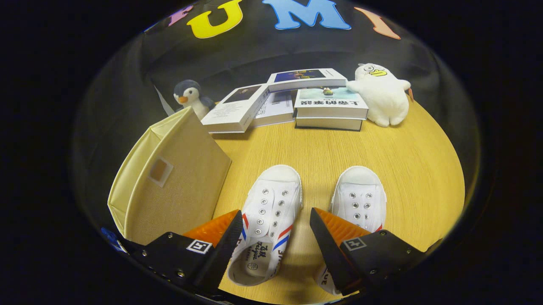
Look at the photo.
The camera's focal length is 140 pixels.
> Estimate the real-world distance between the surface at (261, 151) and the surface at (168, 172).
About 206 millimetres, straight-line.
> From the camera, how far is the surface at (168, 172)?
158 millimetres from the camera.
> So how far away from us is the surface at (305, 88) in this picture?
Roughly 342 millimetres from the viewpoint.
